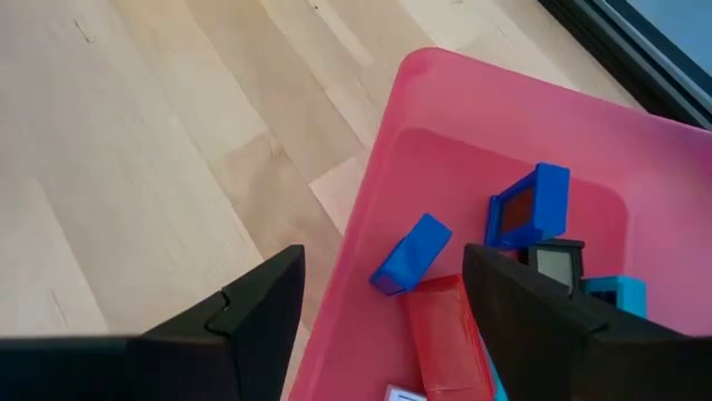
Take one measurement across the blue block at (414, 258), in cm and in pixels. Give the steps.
Real size: about 1.8 cm
Endpoints: (396, 244), (428, 270)
Size in the image = sqrt((428 - 396)^2 + (270 - 244)^2) = 41 px
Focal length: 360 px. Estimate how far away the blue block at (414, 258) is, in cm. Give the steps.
Depth = focal length * real size / size in the image = 360 * 1.8 / 41 = 15.8 cm
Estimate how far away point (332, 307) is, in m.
0.215
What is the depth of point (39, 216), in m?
0.221
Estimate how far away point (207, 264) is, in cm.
21.8
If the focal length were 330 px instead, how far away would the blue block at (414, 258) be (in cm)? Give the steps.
Depth = focal length * real size / size in the image = 330 * 1.8 / 41 = 14.5 cm
